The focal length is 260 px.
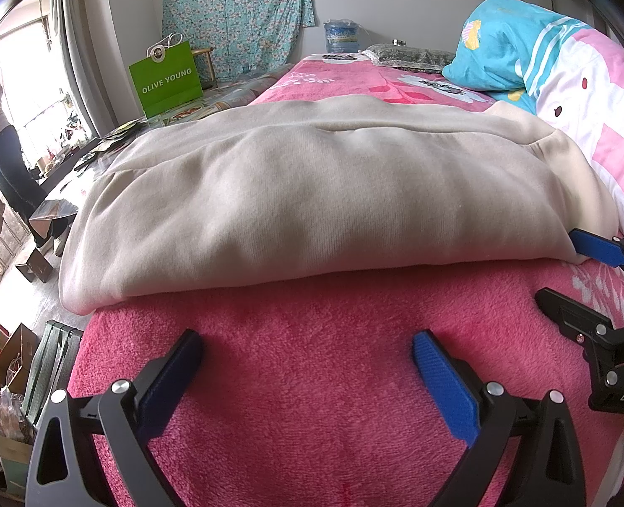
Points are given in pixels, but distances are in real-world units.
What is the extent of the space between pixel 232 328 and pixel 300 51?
4.37 m

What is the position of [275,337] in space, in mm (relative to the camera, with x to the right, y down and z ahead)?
(-20, 45, 135)

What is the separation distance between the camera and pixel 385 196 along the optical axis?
5.02 inches

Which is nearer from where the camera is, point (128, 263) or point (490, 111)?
point (128, 263)

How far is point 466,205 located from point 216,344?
165 millimetres

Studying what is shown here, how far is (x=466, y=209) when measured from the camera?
0.14 m

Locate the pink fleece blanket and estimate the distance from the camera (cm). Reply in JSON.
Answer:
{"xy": [324, 379], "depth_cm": 11.9}

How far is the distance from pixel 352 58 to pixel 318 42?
281.6 cm

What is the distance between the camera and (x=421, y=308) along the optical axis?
146mm

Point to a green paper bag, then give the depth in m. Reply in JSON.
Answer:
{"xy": [165, 81], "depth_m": 1.086}

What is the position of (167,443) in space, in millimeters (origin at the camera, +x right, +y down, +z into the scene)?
(-72, 96, 90)

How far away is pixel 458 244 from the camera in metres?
0.14

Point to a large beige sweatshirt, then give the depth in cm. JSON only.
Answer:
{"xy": [312, 198], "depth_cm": 12.9}

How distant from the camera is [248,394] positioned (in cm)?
11.4

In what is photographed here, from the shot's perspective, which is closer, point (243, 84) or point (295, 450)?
point (295, 450)

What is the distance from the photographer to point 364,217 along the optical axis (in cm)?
12.5

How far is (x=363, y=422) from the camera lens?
103 millimetres

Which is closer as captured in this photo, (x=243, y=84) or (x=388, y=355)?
(x=388, y=355)

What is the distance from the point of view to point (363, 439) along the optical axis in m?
0.10

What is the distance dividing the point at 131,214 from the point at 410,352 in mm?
195
